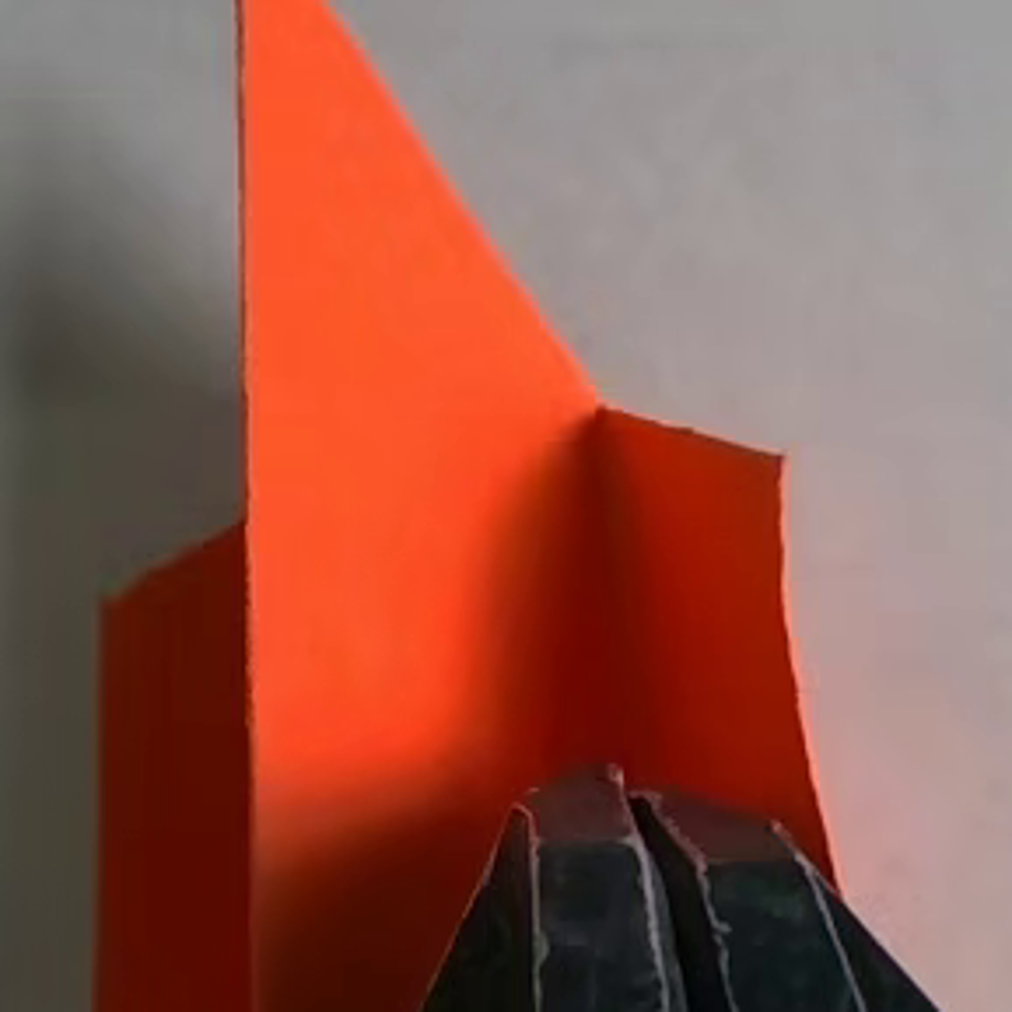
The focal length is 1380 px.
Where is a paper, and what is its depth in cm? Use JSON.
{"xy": [495, 579], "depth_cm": 12.1}
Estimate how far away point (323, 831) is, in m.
0.095
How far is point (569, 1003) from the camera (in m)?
0.066
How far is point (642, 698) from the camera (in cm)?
13.4
